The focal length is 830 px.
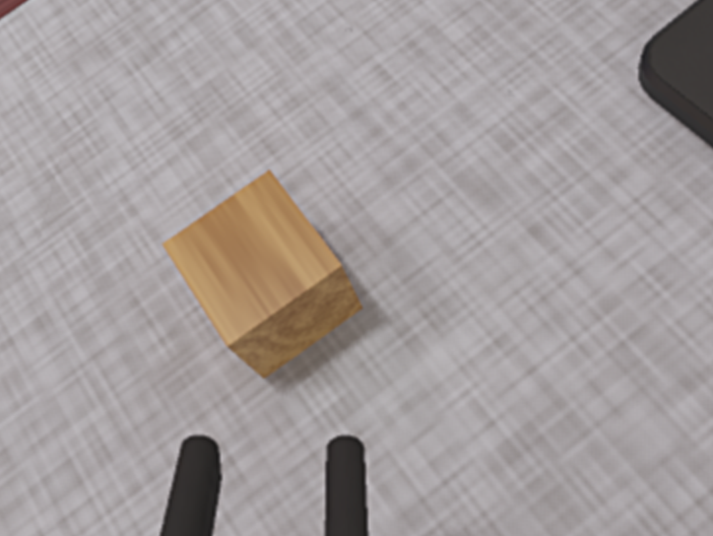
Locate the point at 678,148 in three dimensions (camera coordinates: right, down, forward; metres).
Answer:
(0.076, -0.028, 0.198)

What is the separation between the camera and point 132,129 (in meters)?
0.226

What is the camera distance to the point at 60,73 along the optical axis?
23.7cm

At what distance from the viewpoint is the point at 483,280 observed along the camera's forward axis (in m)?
0.195

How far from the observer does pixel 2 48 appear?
0.803ft

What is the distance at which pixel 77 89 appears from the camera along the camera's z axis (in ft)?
0.769

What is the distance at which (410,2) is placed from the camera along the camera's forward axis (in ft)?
0.741

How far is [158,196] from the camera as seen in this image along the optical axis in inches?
8.55

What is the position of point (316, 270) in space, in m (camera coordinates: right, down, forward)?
(-0.008, 0.001, 0.171)

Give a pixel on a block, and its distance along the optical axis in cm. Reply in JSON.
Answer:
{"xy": [262, 274], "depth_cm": 17.3}

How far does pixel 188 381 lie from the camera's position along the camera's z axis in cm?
19.8
